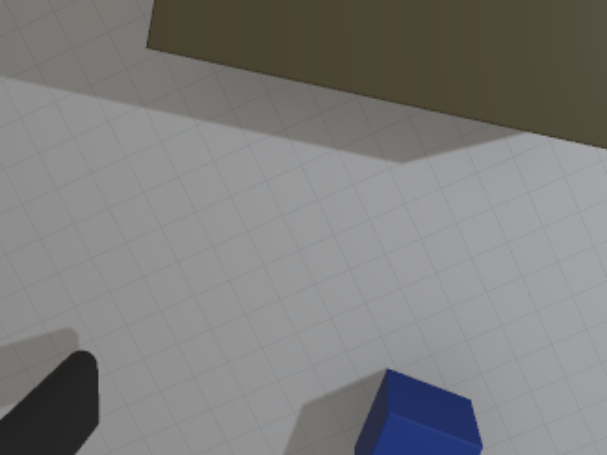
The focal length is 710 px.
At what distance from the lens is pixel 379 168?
28.4cm

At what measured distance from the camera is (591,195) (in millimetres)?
278

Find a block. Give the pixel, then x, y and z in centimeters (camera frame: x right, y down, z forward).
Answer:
(416, 452), at (4.3, 8.2, 27.1)

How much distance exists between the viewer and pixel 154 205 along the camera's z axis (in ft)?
0.98

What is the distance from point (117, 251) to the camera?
0.30 m

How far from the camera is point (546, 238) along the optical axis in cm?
28.4

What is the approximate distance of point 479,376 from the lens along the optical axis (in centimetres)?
30.1
